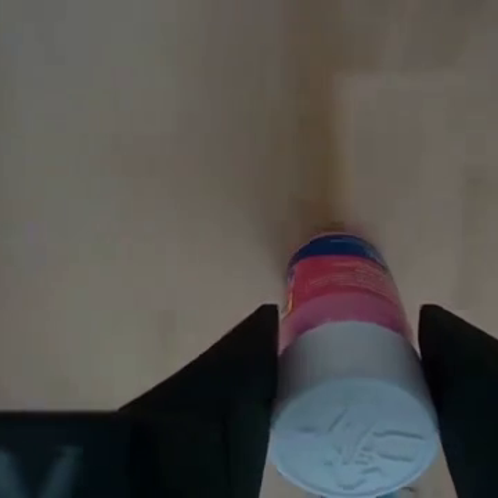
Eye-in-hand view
The white cap at (x=345, y=367) lies roughly 2.7 cm from the fingertips.
